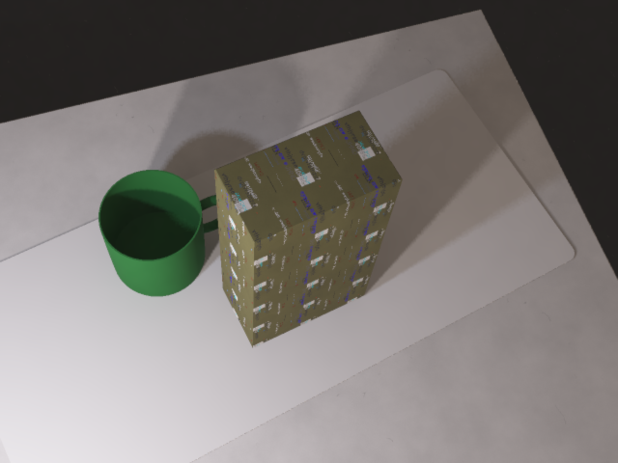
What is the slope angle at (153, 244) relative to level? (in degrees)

0°

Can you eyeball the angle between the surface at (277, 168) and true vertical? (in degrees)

90°

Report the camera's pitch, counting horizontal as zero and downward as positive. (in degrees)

65°

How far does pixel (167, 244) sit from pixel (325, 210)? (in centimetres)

29 centimetres

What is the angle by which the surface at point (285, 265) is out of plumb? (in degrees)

0°

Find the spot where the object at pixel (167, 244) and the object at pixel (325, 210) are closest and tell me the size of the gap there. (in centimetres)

3 centimetres

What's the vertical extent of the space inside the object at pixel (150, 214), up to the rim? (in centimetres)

9 centimetres

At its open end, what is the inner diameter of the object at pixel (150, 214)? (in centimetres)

9 centimetres

